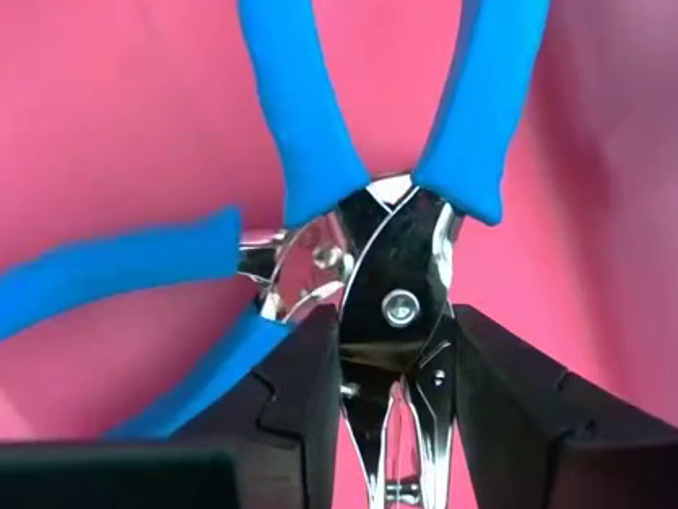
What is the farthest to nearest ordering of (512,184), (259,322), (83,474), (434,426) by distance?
(512,184) → (259,322) → (434,426) → (83,474)

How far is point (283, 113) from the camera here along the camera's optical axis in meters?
0.088

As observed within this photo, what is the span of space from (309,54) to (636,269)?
0.132 meters

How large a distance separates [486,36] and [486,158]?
2.0 centimetres

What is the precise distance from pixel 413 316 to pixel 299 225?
0.088 ft

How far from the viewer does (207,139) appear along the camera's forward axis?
0.423 ft

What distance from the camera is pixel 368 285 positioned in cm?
9.4

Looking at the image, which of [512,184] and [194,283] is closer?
[194,283]

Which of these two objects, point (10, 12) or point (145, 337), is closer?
point (10, 12)

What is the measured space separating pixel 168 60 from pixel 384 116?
0.056 metres

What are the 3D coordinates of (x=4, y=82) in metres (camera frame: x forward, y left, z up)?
(0.115, 0.073, 0.038)

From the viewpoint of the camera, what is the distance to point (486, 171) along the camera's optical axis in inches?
3.66

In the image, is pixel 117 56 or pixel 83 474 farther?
pixel 117 56

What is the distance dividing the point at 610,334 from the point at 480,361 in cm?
12.1

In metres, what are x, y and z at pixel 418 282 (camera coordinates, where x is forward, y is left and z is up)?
(0.094, -0.014, -0.005)

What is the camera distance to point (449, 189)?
9.3cm

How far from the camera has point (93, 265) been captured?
0.117 metres

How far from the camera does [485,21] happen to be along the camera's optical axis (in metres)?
0.085

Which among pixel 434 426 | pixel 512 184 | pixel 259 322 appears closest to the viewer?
pixel 434 426

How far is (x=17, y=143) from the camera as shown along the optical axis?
0.385ft

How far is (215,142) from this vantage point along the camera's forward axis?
0.425ft

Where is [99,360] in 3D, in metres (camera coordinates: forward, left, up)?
(0.134, 0.060, -0.026)

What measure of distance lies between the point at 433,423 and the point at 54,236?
0.095m
